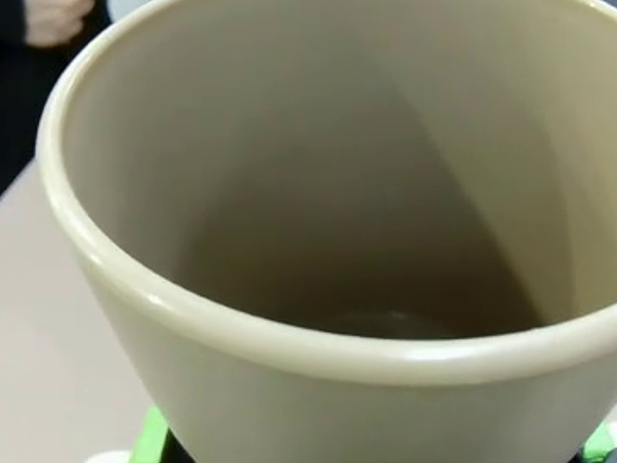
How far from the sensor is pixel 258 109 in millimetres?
106

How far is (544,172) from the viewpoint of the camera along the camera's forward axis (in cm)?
10.3

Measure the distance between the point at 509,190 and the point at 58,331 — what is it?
0.197 m

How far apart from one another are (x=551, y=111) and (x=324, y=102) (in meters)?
0.040

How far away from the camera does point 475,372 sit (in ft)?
0.162

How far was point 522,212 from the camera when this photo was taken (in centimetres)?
11.2

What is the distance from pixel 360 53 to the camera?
10.4cm

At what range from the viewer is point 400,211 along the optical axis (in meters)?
0.126

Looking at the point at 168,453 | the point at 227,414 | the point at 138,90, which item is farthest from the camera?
the point at 168,453

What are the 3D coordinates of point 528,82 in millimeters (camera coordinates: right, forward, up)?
(36, 96, 24)

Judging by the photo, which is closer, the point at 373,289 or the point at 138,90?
the point at 138,90

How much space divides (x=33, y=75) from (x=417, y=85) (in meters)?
0.447

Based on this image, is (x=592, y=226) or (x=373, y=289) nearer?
(x=592, y=226)

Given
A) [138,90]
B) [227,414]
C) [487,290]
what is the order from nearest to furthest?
[227,414]
[138,90]
[487,290]

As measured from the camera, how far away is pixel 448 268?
0.440 ft

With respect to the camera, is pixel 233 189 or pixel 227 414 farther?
pixel 233 189

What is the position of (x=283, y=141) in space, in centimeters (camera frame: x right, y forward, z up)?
(-0.5, 11.2, 1.6)

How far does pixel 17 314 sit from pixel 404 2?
218 millimetres

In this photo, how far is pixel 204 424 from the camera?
66mm

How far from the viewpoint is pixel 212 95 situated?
99mm

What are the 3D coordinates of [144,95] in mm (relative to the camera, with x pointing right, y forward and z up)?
(-25, 88, 20)

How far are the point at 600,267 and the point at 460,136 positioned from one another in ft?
0.115

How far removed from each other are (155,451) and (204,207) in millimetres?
45
